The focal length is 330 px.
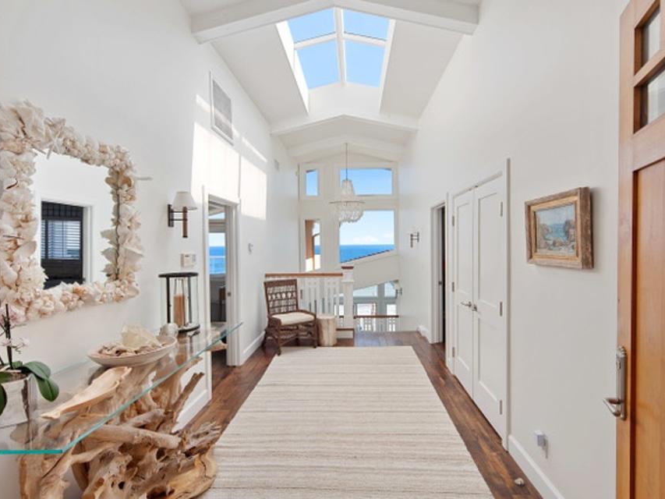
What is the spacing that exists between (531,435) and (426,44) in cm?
393

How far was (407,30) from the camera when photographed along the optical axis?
12.0ft

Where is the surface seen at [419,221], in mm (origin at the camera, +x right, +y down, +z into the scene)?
(1560, -506, 5862)

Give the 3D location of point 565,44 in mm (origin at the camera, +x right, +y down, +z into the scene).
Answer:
(1259, -1108, 1758)

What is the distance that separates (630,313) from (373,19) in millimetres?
4377

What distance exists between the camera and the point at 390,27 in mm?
3852

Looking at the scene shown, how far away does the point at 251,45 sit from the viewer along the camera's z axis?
3.77 metres

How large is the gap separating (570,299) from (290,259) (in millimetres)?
6301

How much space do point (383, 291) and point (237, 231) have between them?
314 inches

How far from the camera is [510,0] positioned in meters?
2.41

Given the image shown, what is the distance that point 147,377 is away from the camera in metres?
1.61

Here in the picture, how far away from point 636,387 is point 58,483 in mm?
2073

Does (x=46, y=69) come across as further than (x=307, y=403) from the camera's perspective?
No

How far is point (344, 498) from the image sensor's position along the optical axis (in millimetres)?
1982

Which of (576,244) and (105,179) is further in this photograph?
(105,179)

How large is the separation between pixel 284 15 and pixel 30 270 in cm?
302

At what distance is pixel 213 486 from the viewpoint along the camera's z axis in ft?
6.92

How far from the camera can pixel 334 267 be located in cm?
843

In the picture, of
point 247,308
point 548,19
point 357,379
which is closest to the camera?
point 548,19

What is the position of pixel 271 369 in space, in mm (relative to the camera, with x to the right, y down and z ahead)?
(-737, 1471, 4070)

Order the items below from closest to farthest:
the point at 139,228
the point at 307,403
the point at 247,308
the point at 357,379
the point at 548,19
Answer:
1. the point at 548,19
2. the point at 139,228
3. the point at 307,403
4. the point at 357,379
5. the point at 247,308

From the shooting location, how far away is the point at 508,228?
243cm

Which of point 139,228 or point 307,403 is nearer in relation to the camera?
point 139,228
